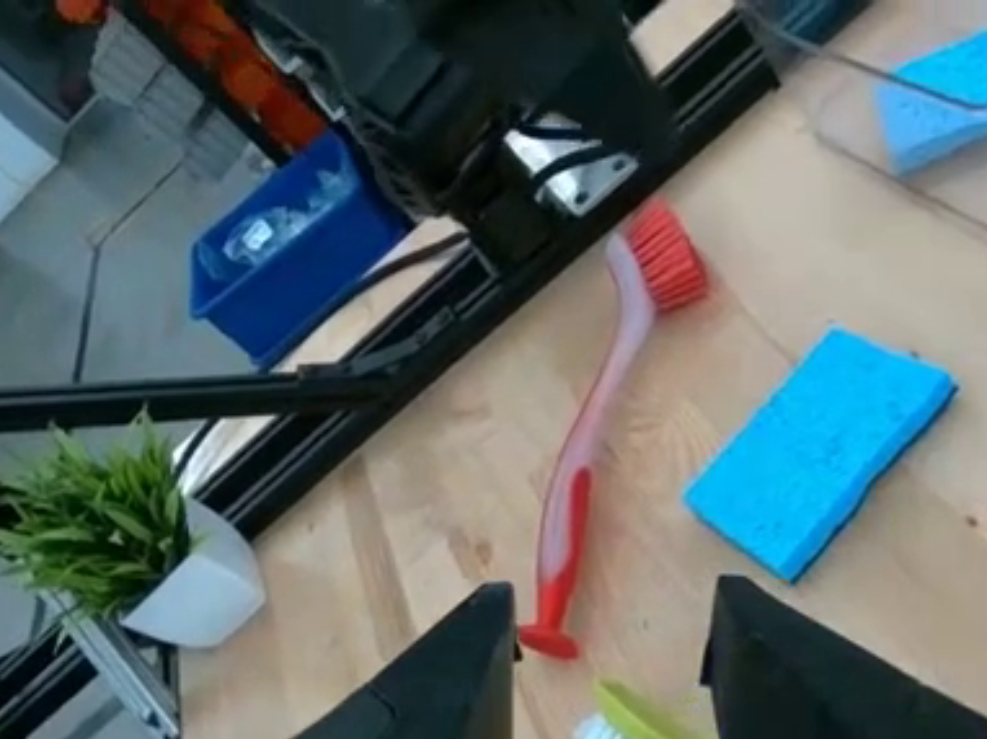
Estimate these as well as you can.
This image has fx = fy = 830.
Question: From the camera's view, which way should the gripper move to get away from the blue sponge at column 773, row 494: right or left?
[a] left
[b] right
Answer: [a] left

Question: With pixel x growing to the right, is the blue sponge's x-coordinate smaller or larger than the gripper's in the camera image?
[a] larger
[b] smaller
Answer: [a] larger

